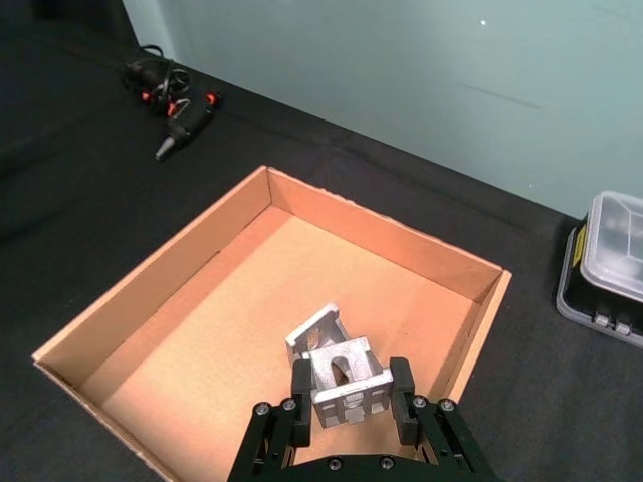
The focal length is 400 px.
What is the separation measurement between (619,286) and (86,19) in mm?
972

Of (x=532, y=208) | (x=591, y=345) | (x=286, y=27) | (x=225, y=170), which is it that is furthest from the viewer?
(x=286, y=27)

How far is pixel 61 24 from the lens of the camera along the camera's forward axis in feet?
2.023

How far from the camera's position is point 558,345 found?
0.261 metres

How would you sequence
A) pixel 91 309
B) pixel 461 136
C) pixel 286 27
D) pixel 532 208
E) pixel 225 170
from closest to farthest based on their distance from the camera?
pixel 91 309
pixel 532 208
pixel 225 170
pixel 461 136
pixel 286 27

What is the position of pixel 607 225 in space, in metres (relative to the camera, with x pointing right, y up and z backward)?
(0.194, 0.011, -0.265)

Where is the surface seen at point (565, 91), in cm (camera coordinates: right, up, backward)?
(32.4, 19.9, -51.9)

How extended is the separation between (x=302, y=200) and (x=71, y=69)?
0.416 metres

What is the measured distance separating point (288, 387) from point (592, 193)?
0.564 metres

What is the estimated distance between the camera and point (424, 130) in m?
0.686

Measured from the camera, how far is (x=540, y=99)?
54.4cm

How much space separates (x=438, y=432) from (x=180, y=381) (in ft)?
0.556

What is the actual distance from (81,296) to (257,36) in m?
0.674

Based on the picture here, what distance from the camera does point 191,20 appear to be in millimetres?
868

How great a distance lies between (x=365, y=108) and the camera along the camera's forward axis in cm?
73.5

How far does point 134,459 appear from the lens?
213 mm

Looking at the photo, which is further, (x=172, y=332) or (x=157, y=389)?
(x=172, y=332)

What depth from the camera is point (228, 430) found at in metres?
0.222

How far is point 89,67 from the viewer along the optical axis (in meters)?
0.518

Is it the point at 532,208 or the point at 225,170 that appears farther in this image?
the point at 225,170

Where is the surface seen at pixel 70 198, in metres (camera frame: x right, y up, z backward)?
(-0.223, 0.039, -0.351)

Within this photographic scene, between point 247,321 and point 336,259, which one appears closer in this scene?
point 247,321

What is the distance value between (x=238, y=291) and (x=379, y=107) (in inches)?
21.17
